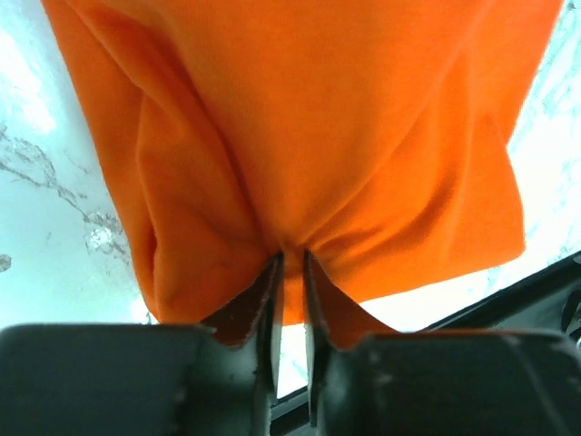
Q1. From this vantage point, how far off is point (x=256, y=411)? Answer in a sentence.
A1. It's 0.085 m away.

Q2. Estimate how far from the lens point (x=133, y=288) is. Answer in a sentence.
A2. Its depth is about 0.134 m.

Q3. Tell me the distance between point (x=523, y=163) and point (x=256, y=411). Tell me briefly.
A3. approx 0.192 m

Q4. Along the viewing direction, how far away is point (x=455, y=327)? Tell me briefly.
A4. Depth: 0.259 m.

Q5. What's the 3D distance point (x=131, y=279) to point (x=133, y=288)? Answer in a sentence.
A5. It's about 0.004 m.

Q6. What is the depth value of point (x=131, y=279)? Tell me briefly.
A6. Roughly 0.132 m.

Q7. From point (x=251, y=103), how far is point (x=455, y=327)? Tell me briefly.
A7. Around 0.228 m, point to point.

